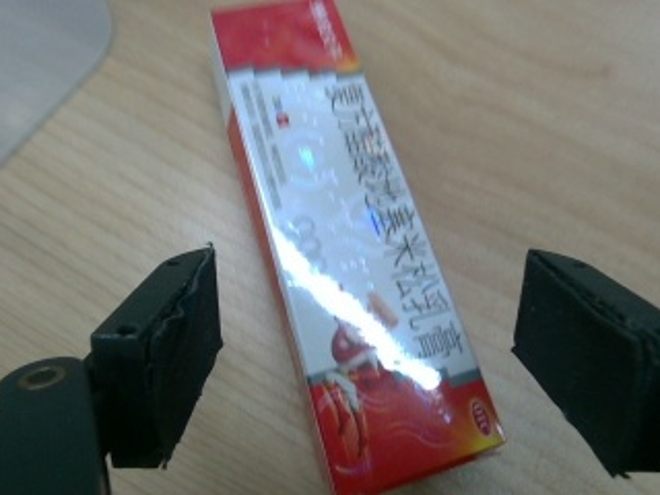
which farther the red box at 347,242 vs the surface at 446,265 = the surface at 446,265
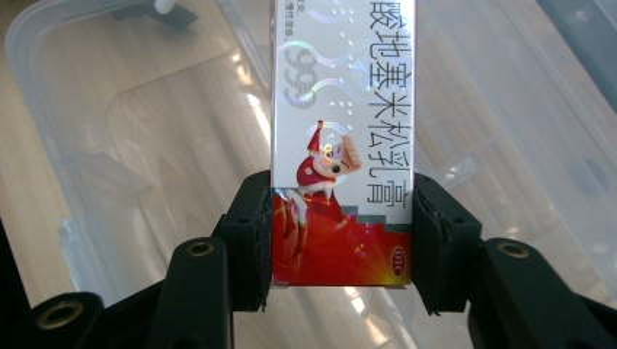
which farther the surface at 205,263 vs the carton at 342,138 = the carton at 342,138
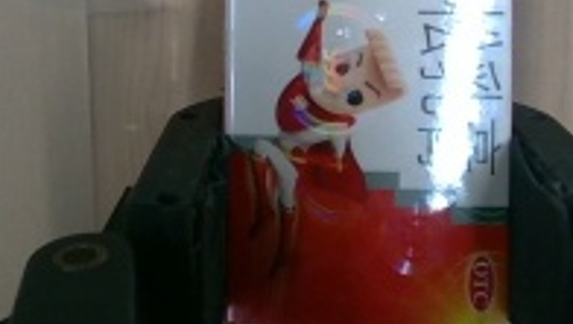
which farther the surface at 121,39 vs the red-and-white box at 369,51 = the surface at 121,39
